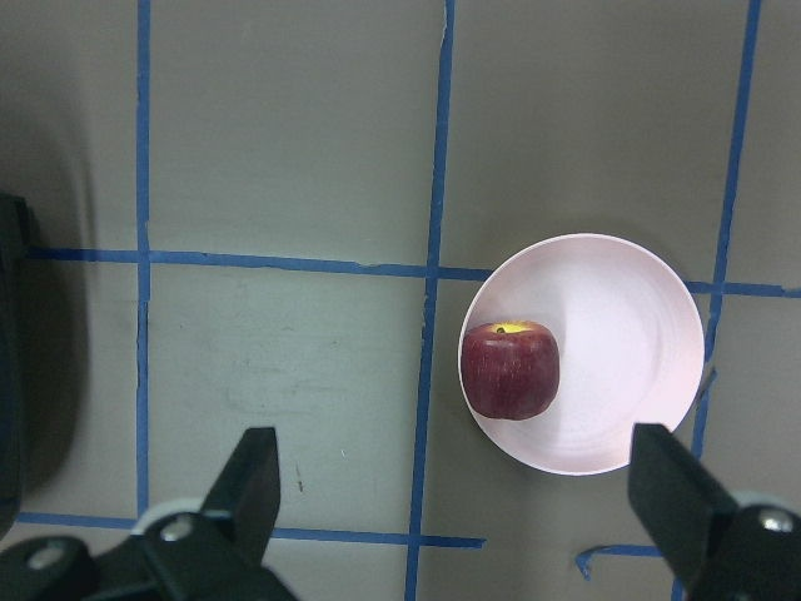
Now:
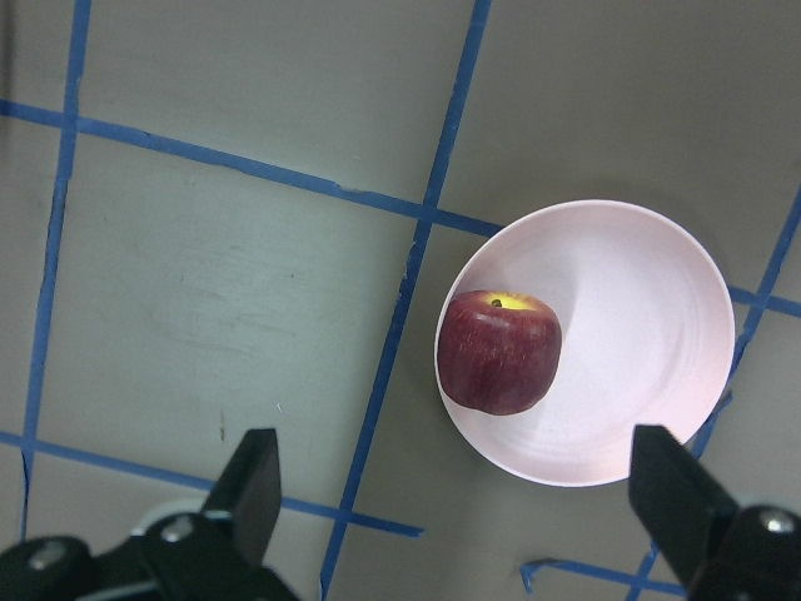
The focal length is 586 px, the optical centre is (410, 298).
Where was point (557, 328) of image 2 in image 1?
[552, 341]
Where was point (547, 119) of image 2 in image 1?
[511, 181]
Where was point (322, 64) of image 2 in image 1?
[329, 175]
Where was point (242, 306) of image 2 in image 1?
[298, 375]
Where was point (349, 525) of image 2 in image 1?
[421, 547]
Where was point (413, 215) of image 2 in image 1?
[421, 276]
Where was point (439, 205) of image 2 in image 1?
[440, 264]
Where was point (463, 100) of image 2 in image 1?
[443, 180]
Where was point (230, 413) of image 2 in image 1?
[304, 467]
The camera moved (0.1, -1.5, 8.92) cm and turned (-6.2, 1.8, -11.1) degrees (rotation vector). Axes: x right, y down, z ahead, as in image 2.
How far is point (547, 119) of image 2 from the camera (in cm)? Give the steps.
Match in image 1: (511, 181)
Lens distortion: small
Corrected for the turn = (511, 181) rotated by (6.2, -1.8, 11.1) degrees = (522, 135)
Parallax in x = 522 - 547 = -25 px
Pixels from centre = 522 - 410 = 112 px
Depth = (focal length * move right - pixels from centre * move ahead) / parallax = (586 * 0.1 - 112 * 8.92) / (-25) = (58.6 - 999.04) / (-25) = -940.44 / (-25) = 37.6 cm
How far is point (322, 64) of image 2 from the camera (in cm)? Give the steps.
Match in image 1: (329, 175)
Lens distortion: small
Corrected for the turn = (329, 175) rotated by (6.2, -1.8, 11.1) degrees = (340, 91)
Parallax in y = 91 - 64 = 27 px
Pixels from centre = 91 - 298 = -207 px
Depth = (focal length * move down - pixels from centre * move ahead) / parallax = (586 * (-1.5) - (-207) * 8.92) / 27 = (-879 - (-1846.44)) / 27 = 967.44 / 27 = 35.8 cm
